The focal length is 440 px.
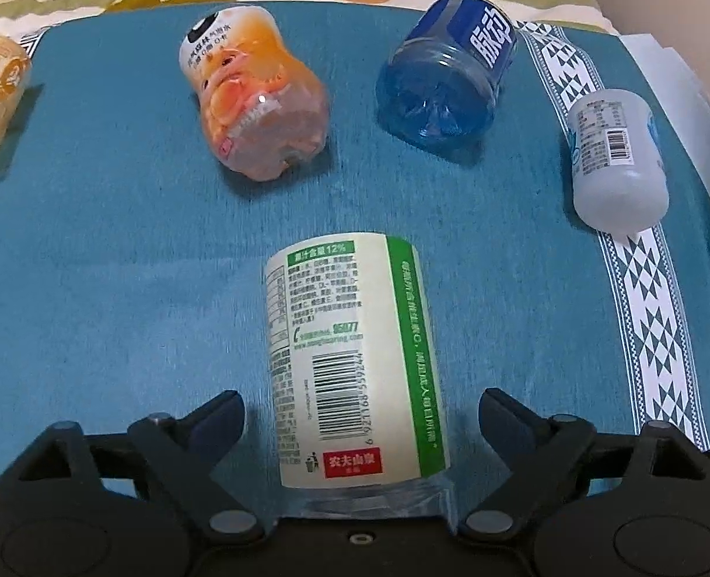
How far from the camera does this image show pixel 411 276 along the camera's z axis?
0.139 metres

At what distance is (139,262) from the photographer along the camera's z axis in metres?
0.193

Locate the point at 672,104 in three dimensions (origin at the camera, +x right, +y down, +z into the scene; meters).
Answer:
(0.289, -0.170, 0.292)

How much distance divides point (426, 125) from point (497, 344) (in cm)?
12.1

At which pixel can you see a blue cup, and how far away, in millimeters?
(445, 80), 192 millimeters

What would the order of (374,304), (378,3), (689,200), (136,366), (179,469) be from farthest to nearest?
1. (378,3)
2. (689,200)
3. (136,366)
4. (374,304)
5. (179,469)

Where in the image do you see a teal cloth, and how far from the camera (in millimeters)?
(107, 273), 189 millimeters

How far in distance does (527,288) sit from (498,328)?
0.098ft

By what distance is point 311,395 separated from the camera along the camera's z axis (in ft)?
0.412

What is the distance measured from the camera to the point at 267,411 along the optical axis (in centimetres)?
18.2

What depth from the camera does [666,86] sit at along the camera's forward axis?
298mm

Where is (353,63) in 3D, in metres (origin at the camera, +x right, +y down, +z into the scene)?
(-0.001, -0.145, 0.254)

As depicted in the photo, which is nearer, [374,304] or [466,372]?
[374,304]

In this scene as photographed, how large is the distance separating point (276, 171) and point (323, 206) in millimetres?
30

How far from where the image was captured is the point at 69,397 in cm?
16.8

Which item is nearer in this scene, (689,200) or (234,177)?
(234,177)

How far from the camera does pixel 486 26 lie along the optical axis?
20.2cm

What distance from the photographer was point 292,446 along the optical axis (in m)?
0.125

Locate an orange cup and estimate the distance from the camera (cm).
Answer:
[259, 97], 16.5 cm

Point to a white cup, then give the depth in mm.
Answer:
(618, 162), 194 mm

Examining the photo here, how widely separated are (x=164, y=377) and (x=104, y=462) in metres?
0.098
